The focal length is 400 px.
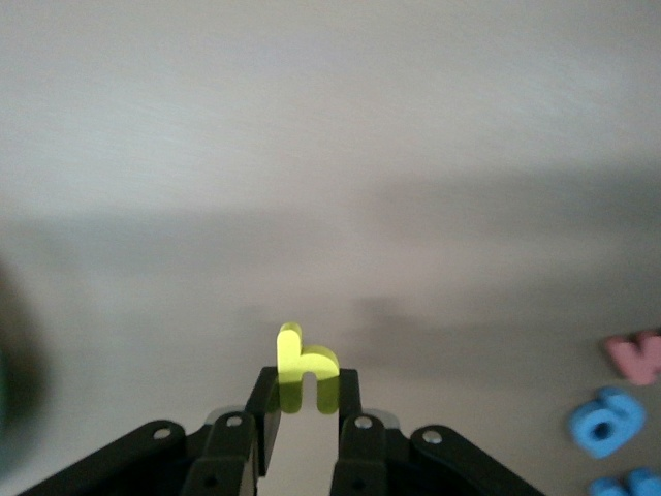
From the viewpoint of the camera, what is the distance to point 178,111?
0.190m

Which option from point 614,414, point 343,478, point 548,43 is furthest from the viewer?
point 614,414

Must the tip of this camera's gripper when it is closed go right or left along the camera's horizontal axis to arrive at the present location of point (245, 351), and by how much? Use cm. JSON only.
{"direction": "left", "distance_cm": 3.7}

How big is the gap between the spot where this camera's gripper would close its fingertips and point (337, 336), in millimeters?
47

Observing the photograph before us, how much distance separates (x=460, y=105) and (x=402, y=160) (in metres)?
0.035

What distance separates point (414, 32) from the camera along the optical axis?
0.174m

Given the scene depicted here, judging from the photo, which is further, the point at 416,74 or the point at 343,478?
the point at 416,74

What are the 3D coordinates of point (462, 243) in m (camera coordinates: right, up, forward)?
(0.061, 0.004, 0.191)

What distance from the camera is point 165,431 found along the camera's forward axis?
109 millimetres

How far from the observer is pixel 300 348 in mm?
151

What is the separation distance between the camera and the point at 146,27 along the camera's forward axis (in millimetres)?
184

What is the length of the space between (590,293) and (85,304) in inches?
10.19

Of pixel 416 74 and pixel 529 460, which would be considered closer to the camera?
pixel 416 74

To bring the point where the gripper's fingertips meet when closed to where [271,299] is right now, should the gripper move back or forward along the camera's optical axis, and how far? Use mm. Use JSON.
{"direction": "forward", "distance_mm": 41}

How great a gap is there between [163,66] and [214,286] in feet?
0.356

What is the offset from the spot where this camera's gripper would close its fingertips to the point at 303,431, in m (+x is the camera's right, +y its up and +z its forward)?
(-0.006, -0.036, 0.055)

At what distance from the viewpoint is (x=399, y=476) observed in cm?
10.7

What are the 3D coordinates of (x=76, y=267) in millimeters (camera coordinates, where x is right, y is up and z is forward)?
(-137, -8, 211)

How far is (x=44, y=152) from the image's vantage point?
200 millimetres

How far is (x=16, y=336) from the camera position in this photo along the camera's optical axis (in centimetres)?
22.3

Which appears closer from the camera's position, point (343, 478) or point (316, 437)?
point (343, 478)

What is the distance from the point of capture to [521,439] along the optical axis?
0.209 metres

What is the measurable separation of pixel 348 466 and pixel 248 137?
0.491ft

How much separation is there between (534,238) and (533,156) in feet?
0.123

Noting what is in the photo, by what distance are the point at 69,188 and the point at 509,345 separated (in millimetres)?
237

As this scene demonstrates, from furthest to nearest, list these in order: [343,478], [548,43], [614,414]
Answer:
[614,414] → [548,43] → [343,478]

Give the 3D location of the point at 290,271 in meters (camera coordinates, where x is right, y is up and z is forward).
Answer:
(-0.021, -0.009, 0.201)
